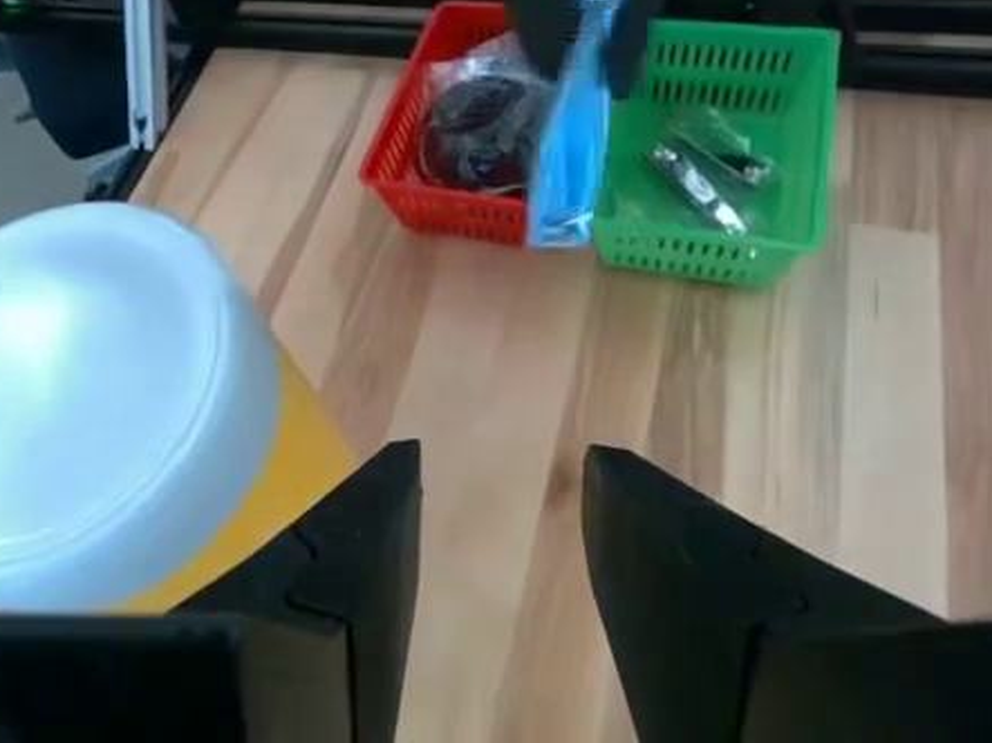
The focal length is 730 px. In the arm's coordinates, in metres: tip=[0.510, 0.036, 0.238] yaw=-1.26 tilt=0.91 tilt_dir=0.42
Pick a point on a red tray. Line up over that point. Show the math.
Red tray: pixel (404, 166)
Where the gripper would land: (538, 674)
Offset right in the image ~ -0.058 m
Offset up in the image ~ 0.276 m
Image right, in the arm's axes = (cos(yaw), sin(yaw)) = (cos(-1.26), sin(-1.26)) = (0.306, -0.952)
Image up, in the arm's axes = (-sin(yaw), cos(yaw)) = (0.952, 0.306)
Move = offset right * image right + offset up * image up = -0.058 * (0.306, -0.952) + 0.276 * (0.952, 0.306) = (0.245, 0.140) m
Goal = tip + move = (0.510, 0.036) + (0.245, 0.140) = (0.755, 0.176) m
Length of the move = sqrt(0.245**2 + 0.140**2) = 0.282 m
Lined up to begin with (within 0.02 m)? 0.282 >= 0.02, so no
